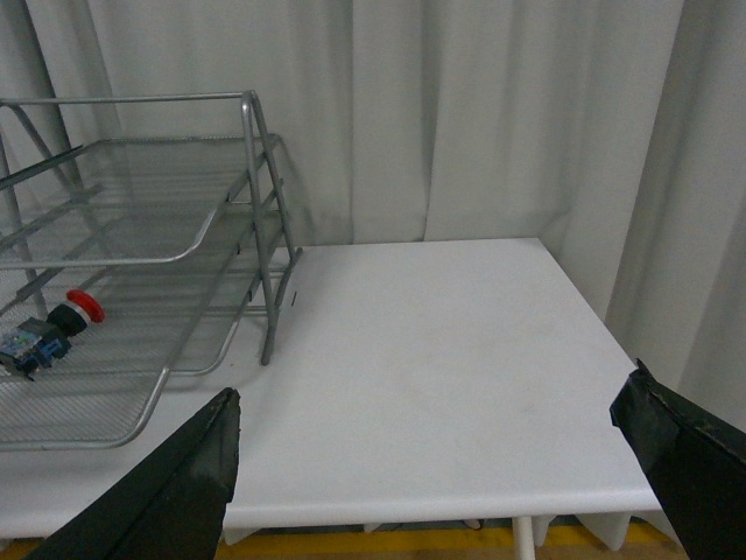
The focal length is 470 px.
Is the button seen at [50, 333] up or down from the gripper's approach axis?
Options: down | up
down
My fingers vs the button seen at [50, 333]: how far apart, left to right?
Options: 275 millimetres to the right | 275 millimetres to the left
275 millimetres to the left
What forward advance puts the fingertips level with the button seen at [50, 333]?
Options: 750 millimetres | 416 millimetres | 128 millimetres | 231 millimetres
231 millimetres
